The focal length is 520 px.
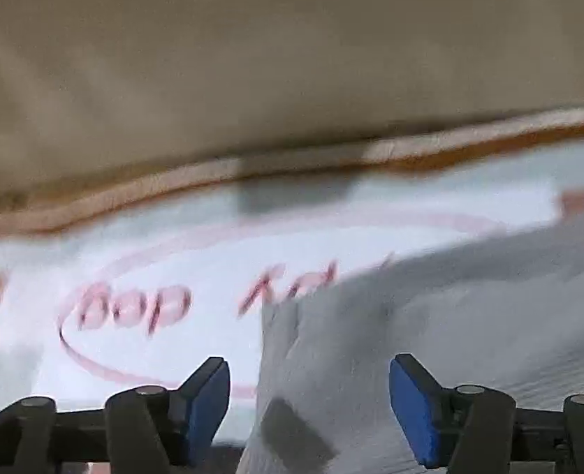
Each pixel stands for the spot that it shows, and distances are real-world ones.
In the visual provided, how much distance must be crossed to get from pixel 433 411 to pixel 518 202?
0.182 meters

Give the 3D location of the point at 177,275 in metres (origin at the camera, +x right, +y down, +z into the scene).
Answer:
(-0.065, 0.021, 0.286)

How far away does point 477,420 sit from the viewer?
0.081 metres

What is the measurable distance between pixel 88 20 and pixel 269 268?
0.180 meters

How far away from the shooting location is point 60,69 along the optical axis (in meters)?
0.300

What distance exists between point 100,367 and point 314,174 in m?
0.165

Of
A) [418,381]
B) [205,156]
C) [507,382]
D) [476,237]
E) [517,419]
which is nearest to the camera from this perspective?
[517,419]

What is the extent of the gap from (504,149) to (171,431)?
0.803 ft

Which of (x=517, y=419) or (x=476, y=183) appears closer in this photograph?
(x=517, y=419)

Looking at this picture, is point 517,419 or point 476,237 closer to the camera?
point 517,419

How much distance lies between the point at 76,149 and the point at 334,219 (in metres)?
0.203

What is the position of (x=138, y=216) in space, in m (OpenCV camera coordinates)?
(-0.101, -0.014, 0.333)

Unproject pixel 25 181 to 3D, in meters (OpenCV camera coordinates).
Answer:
(-0.221, -0.046, 0.388)

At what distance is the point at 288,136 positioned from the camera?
1.046 ft

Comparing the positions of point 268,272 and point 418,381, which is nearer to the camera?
point 418,381

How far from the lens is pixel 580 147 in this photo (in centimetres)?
25.6

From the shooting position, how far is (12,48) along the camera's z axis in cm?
28.9

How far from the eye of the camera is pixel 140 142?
0.339m

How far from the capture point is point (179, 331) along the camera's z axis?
0.853 ft

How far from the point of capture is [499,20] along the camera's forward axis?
0.235 meters

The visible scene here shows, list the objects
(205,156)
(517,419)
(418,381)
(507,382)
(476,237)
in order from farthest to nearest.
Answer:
(205,156) > (476,237) > (507,382) > (418,381) > (517,419)

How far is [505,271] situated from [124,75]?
0.244 metres

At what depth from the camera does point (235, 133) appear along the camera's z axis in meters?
0.323
